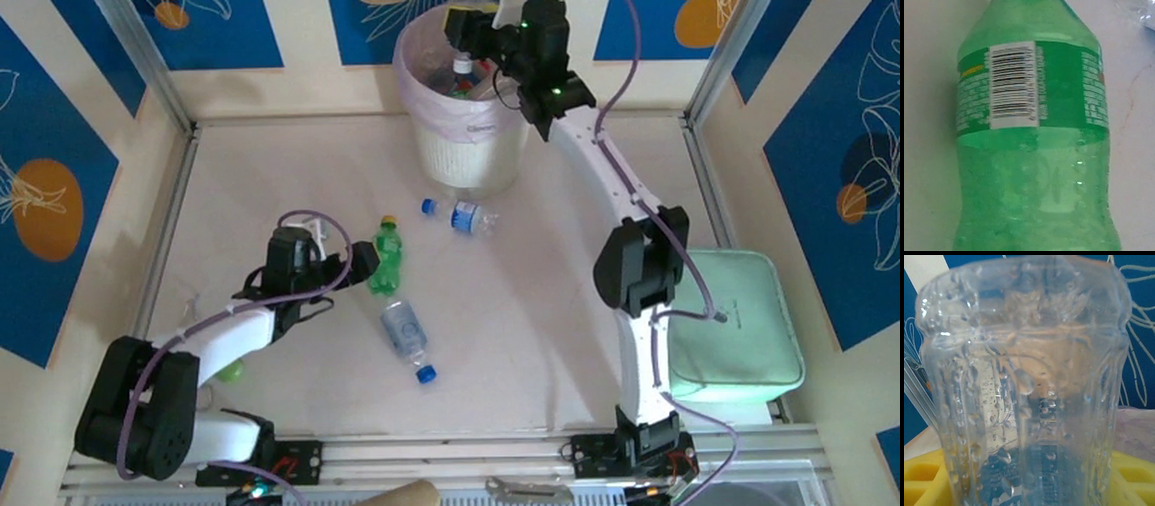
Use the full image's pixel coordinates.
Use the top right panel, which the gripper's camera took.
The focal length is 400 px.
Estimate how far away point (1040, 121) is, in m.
0.130
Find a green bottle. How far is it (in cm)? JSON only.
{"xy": [1031, 165], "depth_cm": 12.7}
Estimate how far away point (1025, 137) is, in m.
0.128
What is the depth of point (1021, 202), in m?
0.124
